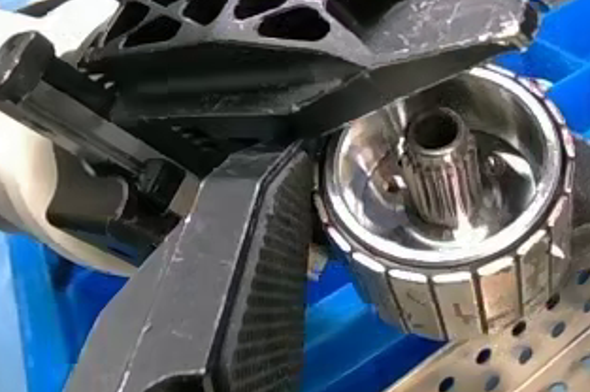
The camera sees the ridged silver cylinder at (443, 187) at a depth of 10.3cm.
From the image, the width of the ridged silver cylinder at (443, 187) is estimated at 1.0cm.
At its longest, the ridged silver cylinder at (443, 187) measures roughly 1.7cm.
